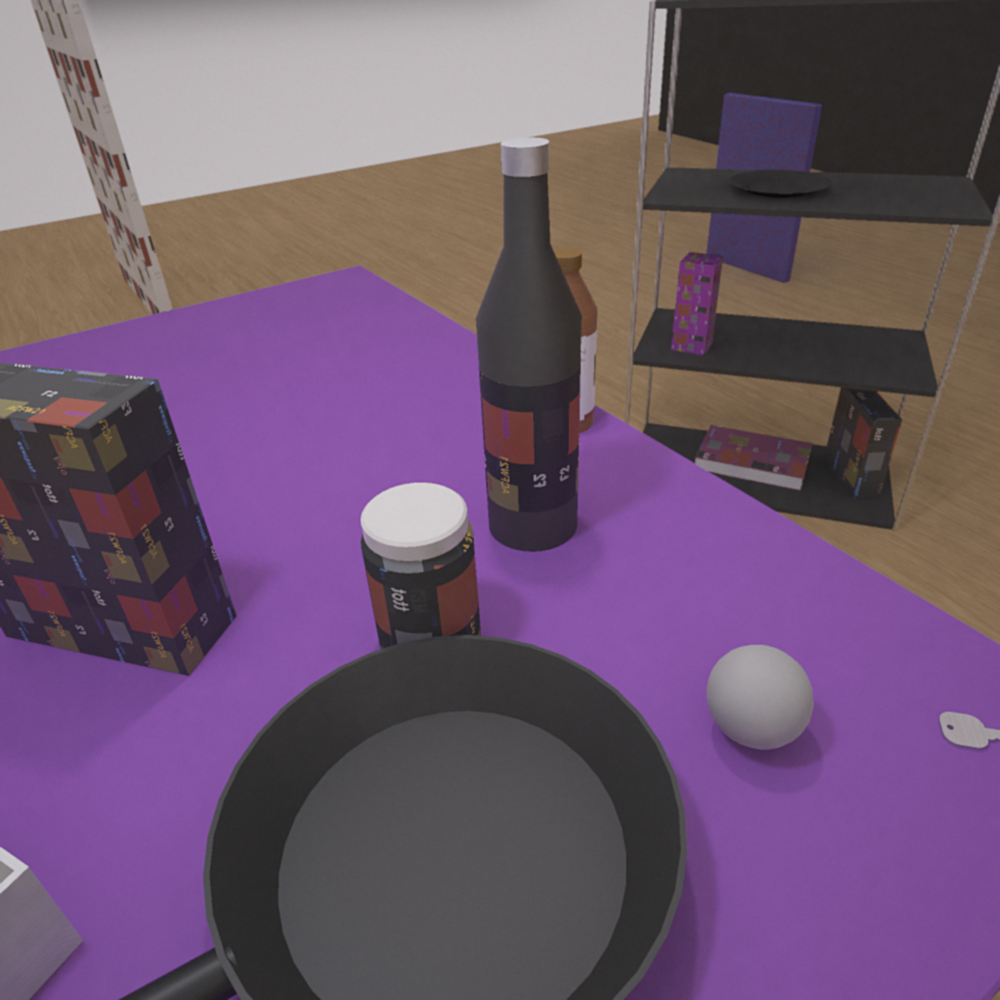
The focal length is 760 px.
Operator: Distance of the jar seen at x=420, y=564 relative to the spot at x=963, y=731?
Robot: 344 mm.
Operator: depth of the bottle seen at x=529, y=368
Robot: 529 mm.
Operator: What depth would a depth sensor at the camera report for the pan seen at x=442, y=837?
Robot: 420 mm.
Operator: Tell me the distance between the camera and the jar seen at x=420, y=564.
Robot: 465 mm.
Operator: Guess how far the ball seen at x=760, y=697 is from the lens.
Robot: 429 mm.
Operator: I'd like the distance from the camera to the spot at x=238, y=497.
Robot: 706 mm.
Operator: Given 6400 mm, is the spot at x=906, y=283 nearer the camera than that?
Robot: Yes.
